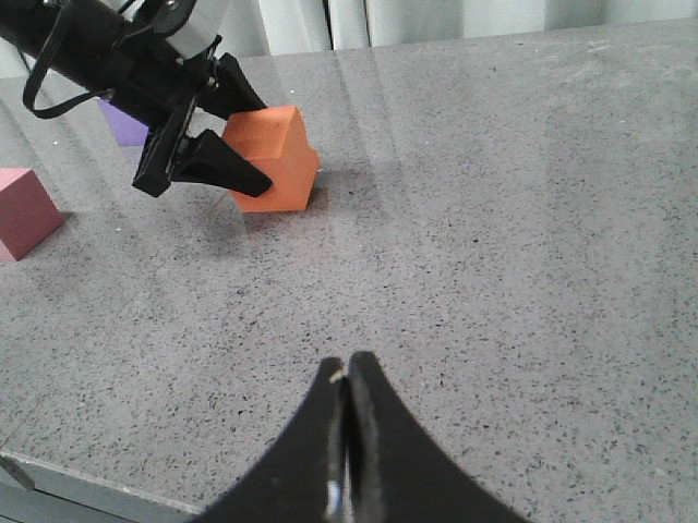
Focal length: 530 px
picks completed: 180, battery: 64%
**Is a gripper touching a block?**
Yes, a black gripper is holding a block.

**Need depth of the point at column 394, row 292 from the camera. I need it in centimetres.**
Around 33.8 centimetres.

**As seen in the photo, which lies farther from the camera: the cube seen at column 281, row 154 or the point at column 587, row 88?**
The point at column 587, row 88 is further.

**The point at column 503, row 335 — depth? I need it in centimetres.**
29.1 centimetres from the camera.

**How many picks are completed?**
180 picks

**Say which is more distant from the camera: the point at column 362, row 363 or the point at column 412, row 32.**
My answer is the point at column 412, row 32.

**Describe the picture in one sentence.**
A black robotic gripper holds an orange block on a speckled grey countertop, with a pinkish-red block and a purple block nearby.

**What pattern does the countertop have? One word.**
Speckled

